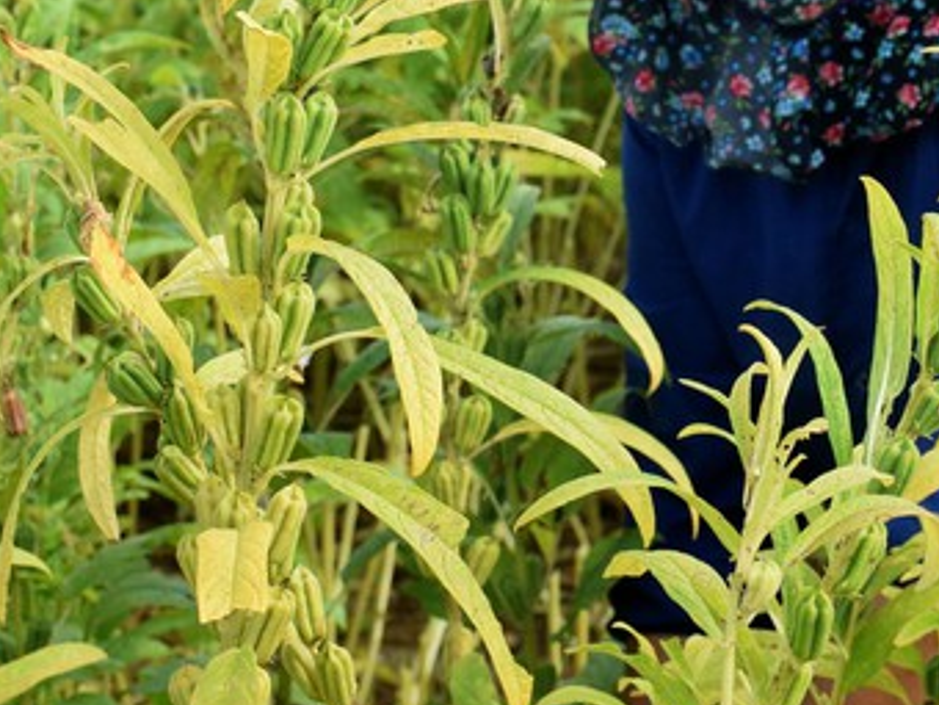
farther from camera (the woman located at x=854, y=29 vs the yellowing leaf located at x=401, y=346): the woman
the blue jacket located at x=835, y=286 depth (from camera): 171 cm
